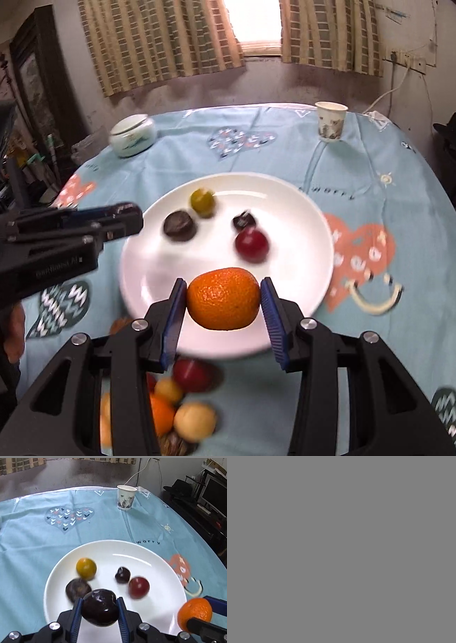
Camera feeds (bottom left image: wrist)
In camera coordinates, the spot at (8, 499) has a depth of 31 in.
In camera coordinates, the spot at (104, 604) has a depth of 4 in.
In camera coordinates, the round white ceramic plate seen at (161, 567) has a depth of 11 in.
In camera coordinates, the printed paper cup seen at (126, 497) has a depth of 18 in.
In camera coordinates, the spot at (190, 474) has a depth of 46 in.
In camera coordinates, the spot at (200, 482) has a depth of 43 in.
